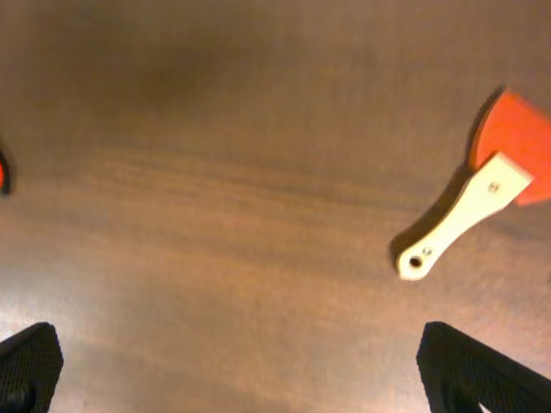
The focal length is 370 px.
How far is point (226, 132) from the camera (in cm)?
39.1
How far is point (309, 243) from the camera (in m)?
0.354
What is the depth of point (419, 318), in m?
0.323
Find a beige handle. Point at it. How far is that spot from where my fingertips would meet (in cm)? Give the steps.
Where the fingertips would meet: at (233, 342), depth: about 9.5 cm
Beige handle: at (496, 184), depth: about 30.9 cm
Ahead = object depth - fingertip depth = 30.9 - 9.5 = 21.4 cm
Right of the fingertips: about 22.0 cm
Down from the fingertips: about -5.3 cm
Straight-line distance = sqrt(ahead^2 + right^2 + down^2) = sqrt(21.4^2 + 22.0^2 + (-5.3)^2) = 31.1 cm
